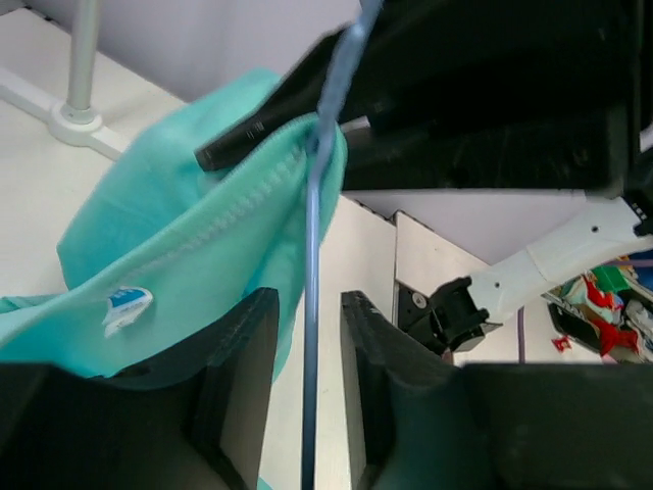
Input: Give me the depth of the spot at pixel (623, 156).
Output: 104 mm.
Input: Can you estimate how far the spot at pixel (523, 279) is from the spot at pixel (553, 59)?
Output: 414 mm.
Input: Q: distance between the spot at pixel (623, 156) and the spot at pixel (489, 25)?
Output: 50 mm.
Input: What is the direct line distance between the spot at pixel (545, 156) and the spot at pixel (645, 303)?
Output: 2741 mm.
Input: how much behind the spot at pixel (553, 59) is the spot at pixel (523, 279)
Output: 365 mm.
